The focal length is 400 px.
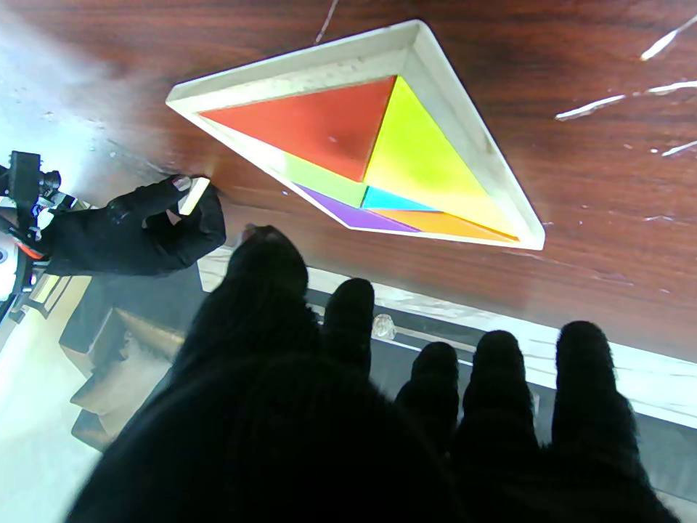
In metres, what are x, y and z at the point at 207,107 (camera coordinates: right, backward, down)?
(-0.068, -0.200, -0.075)

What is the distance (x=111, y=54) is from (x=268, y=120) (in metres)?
0.09

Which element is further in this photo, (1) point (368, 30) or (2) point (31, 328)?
(2) point (31, 328)

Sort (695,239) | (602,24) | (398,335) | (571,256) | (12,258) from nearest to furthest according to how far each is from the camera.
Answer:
(602,24) < (695,239) < (571,256) < (12,258) < (398,335)

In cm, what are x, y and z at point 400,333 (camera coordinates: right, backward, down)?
(8.0, -59.1, 10.8)

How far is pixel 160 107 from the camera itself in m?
0.24

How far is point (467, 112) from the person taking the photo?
0.468ft

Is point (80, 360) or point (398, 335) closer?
point (398, 335)

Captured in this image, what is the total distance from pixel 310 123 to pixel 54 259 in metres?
0.29

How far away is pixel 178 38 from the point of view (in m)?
0.17

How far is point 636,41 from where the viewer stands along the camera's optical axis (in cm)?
9.9

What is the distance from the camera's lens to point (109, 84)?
240mm

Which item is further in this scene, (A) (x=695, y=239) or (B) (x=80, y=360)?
(B) (x=80, y=360)

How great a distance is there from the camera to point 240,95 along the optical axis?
0.586 ft

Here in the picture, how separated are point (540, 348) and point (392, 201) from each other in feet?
1.12

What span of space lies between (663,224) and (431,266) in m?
0.21

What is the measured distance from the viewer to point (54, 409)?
0.75 m

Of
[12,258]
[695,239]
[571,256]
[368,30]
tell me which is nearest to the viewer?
[368,30]

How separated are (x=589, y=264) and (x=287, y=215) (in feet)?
0.82

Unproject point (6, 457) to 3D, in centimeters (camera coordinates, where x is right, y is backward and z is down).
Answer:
(-59.4, -75.2, 34.1)

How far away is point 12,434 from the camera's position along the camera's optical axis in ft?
2.51

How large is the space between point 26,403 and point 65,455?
0.481 feet

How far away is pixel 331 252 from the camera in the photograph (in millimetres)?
452
